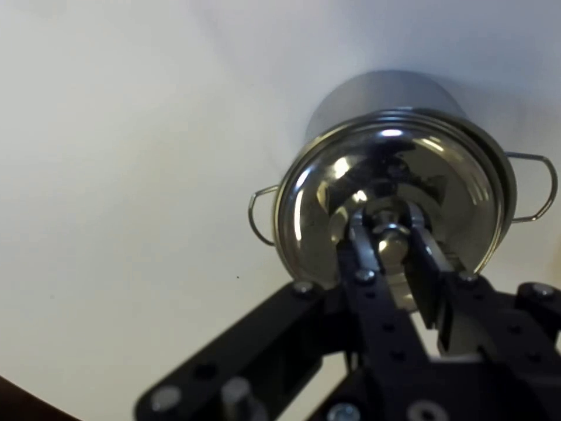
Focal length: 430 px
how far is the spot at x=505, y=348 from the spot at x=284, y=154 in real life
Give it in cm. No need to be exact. 18 centimeters
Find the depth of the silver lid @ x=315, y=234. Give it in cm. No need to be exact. 18 centimeters
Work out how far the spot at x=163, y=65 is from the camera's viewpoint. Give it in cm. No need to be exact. 23 centimeters
